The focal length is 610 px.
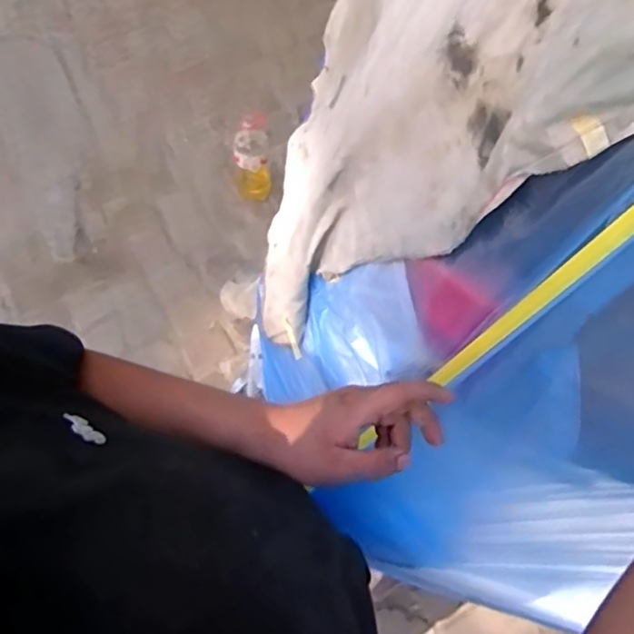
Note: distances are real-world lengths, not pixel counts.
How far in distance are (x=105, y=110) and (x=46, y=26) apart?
1.477 ft

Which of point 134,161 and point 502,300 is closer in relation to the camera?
point 502,300

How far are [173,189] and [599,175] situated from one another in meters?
1.698

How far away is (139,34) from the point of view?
2244mm

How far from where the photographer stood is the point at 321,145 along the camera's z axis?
86.0 centimetres

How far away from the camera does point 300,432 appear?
506 mm

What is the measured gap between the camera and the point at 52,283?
181.9 centimetres

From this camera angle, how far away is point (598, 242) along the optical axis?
42.7 centimetres

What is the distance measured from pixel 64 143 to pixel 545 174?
78.16 inches

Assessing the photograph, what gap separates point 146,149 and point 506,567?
170.5 centimetres

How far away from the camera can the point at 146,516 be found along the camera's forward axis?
13.04 inches

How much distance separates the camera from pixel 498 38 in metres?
0.461

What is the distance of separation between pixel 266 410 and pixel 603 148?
322mm

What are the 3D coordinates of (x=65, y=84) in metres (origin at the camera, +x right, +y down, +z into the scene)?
(-0.891, -0.827, 2.160)

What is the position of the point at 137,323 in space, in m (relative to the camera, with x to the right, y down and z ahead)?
(-0.520, 0.020, 1.762)

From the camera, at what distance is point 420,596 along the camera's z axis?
1.456m

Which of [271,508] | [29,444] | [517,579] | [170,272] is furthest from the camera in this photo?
[170,272]

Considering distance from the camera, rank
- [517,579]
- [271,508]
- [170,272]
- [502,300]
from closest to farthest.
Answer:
[271,508], [502,300], [517,579], [170,272]

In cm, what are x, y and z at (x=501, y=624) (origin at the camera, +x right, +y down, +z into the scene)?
(42.2, 70.2, 139.0)

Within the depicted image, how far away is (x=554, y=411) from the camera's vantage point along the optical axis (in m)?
0.568

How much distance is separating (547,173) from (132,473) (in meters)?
0.333

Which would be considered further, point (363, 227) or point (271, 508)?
point (363, 227)
